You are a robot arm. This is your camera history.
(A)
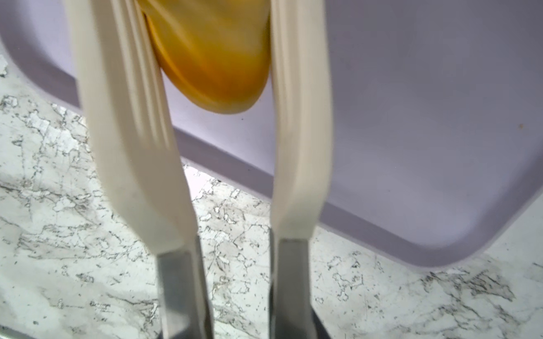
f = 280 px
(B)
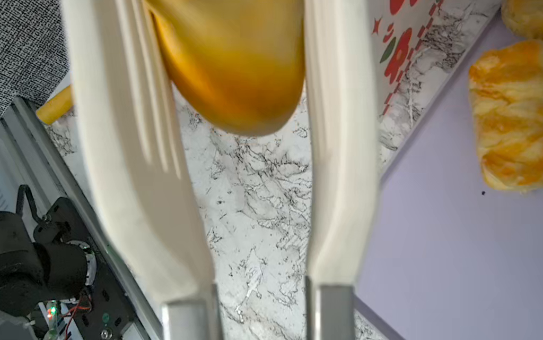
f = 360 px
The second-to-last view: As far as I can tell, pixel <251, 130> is 143 millimetres from the camera.
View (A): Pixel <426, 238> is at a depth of 182 millimetres.
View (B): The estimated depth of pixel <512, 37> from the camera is 320 millimetres.
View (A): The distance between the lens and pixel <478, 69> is 142 millimetres.
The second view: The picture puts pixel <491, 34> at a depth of 329 millimetres.
